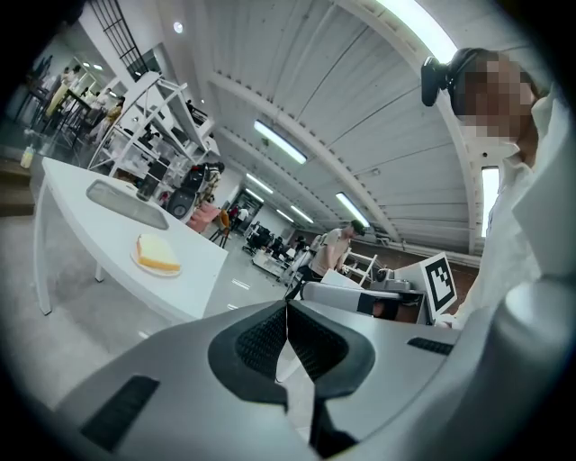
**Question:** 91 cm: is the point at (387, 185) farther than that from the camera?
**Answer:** yes

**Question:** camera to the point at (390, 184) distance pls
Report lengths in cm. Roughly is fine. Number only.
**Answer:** 207

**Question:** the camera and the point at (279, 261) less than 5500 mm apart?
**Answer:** yes

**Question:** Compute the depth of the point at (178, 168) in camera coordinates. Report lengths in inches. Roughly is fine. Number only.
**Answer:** 90

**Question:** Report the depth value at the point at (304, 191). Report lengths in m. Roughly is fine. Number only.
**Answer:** 4.26

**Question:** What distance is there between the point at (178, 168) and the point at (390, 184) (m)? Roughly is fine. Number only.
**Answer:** 4.19

